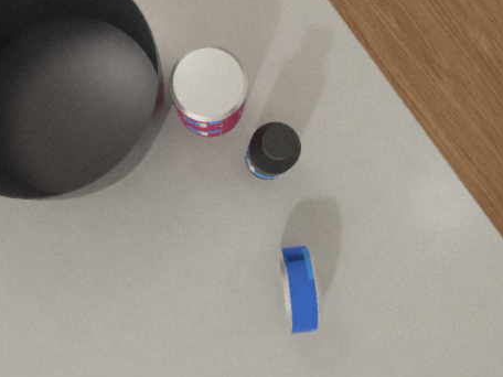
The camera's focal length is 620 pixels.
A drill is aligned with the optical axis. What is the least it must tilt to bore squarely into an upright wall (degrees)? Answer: 86
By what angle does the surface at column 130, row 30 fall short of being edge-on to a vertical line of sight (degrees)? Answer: 8
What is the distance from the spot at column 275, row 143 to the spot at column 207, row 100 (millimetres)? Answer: 78
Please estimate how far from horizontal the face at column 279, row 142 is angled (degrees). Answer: 0
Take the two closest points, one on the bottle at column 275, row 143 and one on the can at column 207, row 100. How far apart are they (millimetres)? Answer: 25
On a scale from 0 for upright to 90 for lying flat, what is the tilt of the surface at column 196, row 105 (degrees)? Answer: 90
